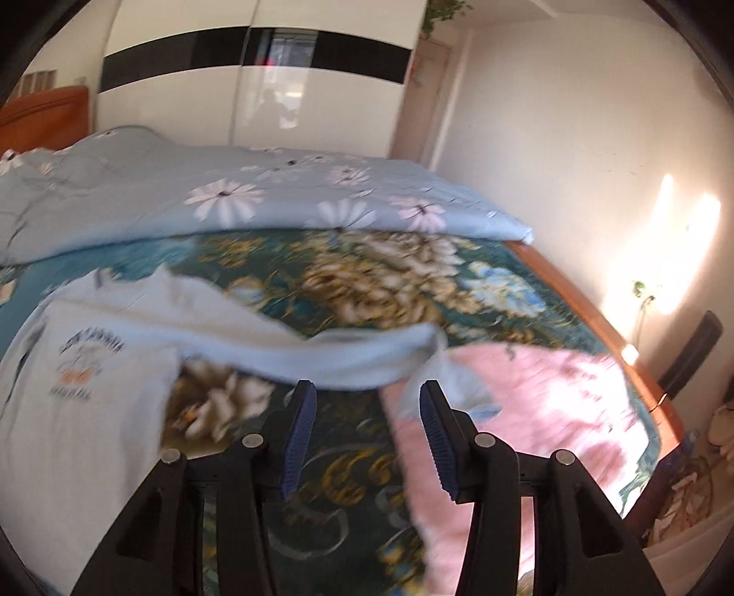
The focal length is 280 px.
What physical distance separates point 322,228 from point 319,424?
450 mm

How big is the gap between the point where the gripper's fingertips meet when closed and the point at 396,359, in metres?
0.14

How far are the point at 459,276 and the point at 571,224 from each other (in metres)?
1.67

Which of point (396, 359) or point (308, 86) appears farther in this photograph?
point (308, 86)

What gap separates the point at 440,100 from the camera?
261.8 cm

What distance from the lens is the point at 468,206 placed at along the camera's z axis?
73.1 cm

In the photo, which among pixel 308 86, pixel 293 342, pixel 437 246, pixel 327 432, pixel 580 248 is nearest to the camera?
pixel 327 432

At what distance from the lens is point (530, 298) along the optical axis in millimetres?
539

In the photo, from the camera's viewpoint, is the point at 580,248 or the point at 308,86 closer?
the point at 308,86

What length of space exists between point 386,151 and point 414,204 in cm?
132.7

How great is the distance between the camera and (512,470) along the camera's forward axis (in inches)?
2.38

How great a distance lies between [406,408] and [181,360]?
0.831 feet

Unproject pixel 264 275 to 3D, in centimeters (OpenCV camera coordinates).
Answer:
(-16.4, -6.4, 43.1)

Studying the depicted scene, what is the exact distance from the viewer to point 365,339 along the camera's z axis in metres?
0.28

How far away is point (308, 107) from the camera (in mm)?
1355

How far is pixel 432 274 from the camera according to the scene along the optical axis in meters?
0.54

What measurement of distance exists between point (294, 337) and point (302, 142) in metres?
1.63

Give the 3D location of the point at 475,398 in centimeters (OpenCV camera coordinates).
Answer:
(8.6, 6.5, 20.3)

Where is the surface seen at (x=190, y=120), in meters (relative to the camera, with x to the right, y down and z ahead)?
(-1.071, -1.186, 1.151)

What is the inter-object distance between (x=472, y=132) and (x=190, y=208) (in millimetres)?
2915

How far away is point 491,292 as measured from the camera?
20.61 inches

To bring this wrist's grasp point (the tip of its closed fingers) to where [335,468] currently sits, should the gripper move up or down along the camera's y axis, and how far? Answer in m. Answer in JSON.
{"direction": "down", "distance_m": 0.101}

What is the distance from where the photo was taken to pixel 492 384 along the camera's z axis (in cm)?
23.8

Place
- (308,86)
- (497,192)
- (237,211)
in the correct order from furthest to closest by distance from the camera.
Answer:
1. (497,192)
2. (308,86)
3. (237,211)

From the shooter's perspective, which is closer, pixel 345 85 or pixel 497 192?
pixel 345 85

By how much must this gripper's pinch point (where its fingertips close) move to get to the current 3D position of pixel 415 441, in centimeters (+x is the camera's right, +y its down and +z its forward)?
(3.9, 6.5, 8.0)

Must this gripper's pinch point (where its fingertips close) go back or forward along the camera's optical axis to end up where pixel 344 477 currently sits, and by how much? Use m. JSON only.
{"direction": "forward", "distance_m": 0.092}
